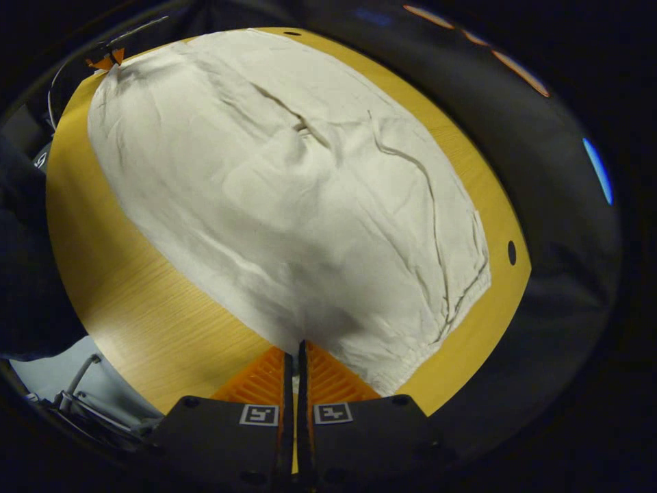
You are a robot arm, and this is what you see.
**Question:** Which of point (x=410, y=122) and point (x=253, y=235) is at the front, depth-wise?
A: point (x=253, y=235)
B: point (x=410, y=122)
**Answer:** A

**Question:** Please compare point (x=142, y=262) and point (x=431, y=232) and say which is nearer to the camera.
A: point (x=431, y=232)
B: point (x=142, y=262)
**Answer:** B

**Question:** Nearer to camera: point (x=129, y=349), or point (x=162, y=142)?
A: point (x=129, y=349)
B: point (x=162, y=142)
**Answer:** A

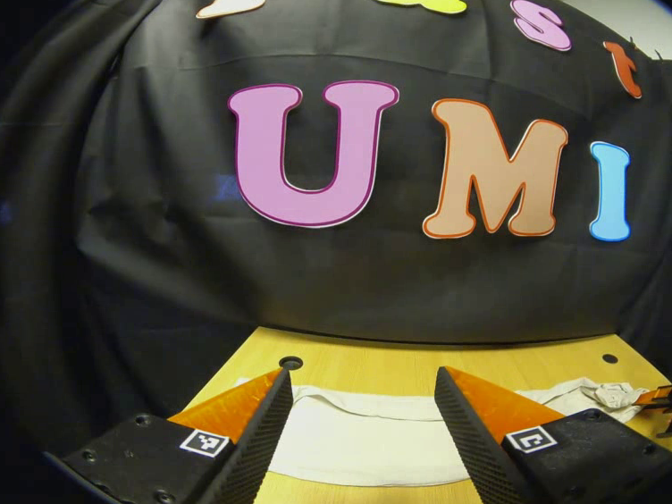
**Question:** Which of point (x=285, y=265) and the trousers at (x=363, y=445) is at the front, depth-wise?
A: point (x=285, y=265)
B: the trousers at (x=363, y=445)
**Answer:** B

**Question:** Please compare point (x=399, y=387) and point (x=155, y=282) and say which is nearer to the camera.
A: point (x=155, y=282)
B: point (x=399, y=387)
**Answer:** B

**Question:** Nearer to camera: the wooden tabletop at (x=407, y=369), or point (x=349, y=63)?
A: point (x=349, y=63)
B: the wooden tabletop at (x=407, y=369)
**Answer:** A

